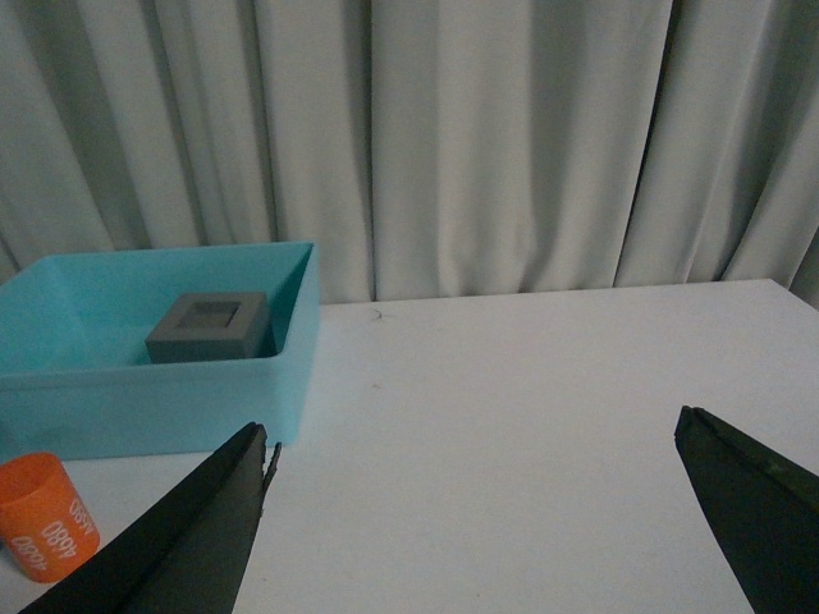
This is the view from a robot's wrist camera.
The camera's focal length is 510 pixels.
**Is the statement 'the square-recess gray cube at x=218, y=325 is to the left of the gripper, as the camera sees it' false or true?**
true

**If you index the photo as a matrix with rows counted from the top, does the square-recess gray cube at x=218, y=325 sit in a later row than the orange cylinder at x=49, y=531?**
no

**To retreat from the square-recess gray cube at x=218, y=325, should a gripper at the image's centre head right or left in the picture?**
right

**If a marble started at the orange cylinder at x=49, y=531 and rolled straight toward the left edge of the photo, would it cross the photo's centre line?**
no

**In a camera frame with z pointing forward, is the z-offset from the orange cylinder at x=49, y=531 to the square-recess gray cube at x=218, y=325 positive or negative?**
positive

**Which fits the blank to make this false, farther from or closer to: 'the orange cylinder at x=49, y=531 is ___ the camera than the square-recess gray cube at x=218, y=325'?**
farther from

